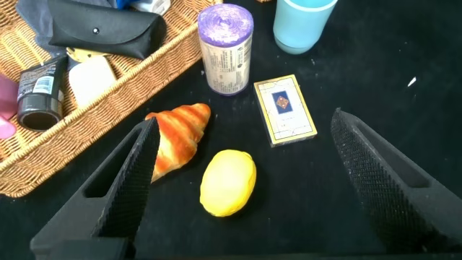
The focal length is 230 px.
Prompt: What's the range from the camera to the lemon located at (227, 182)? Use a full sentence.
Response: The depth of the lemon located at (227, 182) is 25.4 cm.

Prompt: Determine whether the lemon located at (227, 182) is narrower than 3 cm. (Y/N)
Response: N

